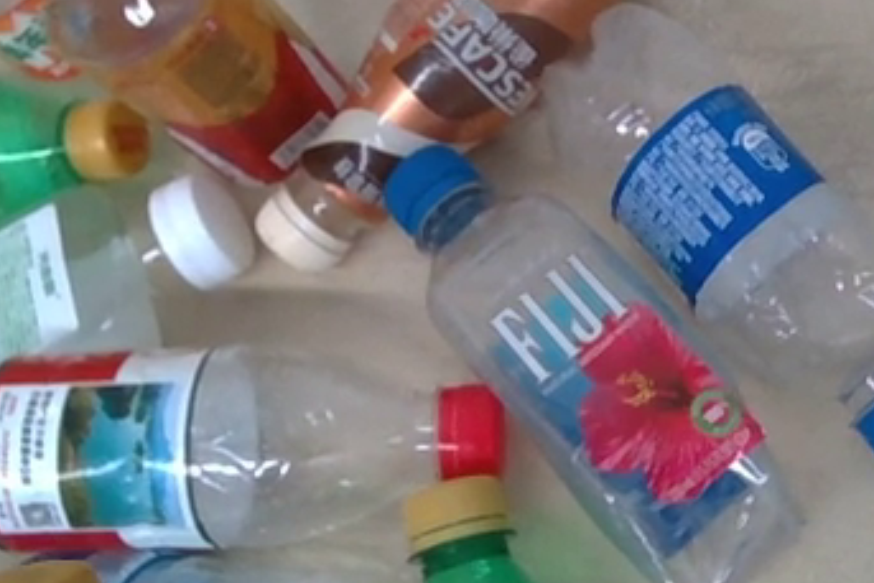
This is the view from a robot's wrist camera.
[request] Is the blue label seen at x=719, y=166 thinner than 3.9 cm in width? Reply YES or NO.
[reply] NO
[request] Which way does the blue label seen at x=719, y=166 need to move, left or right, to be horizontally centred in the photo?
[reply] Left
